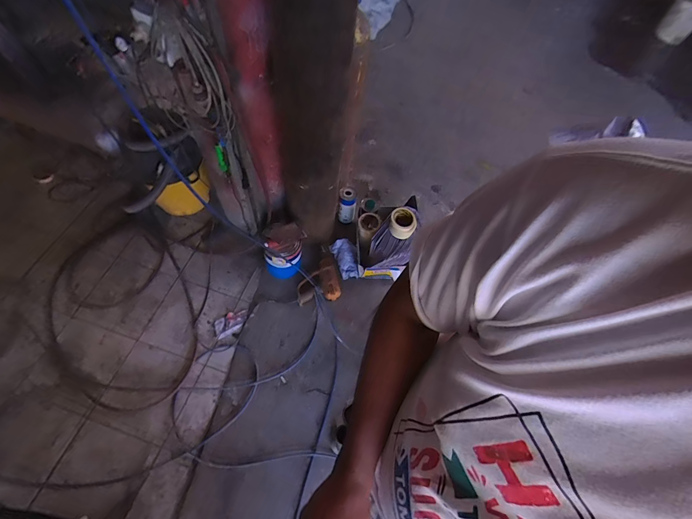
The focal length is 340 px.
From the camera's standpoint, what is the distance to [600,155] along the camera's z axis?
0.176 m

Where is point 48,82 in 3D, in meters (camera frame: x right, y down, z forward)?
(-1.194, -0.712, 1.358)

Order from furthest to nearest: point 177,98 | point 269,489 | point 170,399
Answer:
point 170,399
point 269,489
point 177,98

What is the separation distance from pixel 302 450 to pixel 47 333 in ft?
3.798

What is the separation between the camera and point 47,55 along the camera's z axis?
1324mm

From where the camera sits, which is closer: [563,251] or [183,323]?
[563,251]

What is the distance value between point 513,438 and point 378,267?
1305 millimetres

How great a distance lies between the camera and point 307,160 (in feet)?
3.688

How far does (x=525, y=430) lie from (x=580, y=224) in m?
0.124

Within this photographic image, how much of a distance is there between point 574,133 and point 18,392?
2379mm

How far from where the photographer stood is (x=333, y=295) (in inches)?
60.74

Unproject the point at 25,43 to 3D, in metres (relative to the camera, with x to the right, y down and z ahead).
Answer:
(-1.206, -0.813, 1.275)

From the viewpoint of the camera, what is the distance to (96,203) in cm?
172.8

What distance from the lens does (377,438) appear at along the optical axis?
16.15 inches

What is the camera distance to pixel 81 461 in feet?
3.983

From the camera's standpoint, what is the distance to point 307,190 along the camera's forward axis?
51.55 inches

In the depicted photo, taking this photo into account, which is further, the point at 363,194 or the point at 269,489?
the point at 363,194

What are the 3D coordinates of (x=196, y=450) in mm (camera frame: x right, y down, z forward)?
(-548, 698, 1238)

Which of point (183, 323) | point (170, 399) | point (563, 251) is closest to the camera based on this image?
point (563, 251)

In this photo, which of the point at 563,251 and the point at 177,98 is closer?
the point at 563,251

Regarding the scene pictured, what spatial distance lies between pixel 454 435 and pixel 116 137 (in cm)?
187.4

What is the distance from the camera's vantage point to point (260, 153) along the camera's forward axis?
4.089 feet

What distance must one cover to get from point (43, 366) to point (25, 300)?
340 millimetres
